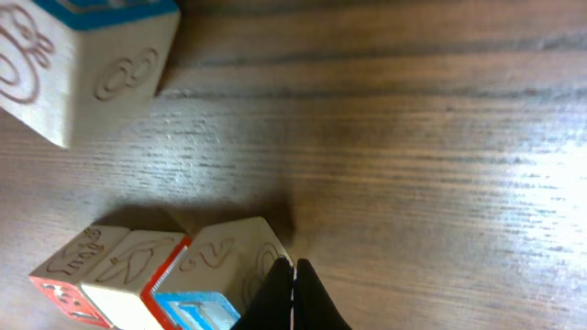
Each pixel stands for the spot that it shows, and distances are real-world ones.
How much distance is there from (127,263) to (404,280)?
3.99 inches

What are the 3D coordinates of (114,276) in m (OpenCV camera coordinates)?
(-0.065, 0.041, 0.109)

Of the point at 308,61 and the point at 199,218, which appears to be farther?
the point at 199,218

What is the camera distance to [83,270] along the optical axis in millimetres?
115

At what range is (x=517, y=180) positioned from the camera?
0.226 feet

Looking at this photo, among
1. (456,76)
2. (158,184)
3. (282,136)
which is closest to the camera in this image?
(456,76)

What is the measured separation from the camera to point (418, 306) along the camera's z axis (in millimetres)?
103

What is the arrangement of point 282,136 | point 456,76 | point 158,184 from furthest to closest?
point 158,184 > point 282,136 > point 456,76

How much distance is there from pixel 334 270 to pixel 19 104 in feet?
0.324

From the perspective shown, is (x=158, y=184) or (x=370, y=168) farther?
(x=158, y=184)

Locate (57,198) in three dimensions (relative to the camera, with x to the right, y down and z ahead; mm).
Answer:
(-112, 16, 141)

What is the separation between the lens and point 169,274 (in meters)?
0.094

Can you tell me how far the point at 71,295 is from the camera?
117mm

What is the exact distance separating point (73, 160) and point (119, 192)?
0.072 ft

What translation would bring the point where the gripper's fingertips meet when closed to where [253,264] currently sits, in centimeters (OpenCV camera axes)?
(-1.1, -0.4, -0.3)

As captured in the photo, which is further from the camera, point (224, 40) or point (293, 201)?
point (293, 201)

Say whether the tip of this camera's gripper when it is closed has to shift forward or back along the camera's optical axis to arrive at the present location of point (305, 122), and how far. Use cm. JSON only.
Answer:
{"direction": "back", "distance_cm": 1.7}

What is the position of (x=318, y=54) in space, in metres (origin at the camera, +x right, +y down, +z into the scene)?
(0.006, -0.025, 0.068)

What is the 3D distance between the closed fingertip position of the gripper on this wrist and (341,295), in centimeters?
3.0

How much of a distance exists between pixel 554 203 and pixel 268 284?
0.070 metres

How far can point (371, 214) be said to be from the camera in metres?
0.087

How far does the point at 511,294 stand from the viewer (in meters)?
0.087

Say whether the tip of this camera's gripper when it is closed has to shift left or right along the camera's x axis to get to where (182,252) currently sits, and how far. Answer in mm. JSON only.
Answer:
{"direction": "left", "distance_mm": 43}

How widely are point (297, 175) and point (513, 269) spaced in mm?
66

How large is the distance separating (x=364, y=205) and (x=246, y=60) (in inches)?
2.03

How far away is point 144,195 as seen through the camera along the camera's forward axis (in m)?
0.118

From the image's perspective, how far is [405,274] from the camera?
3.80 inches
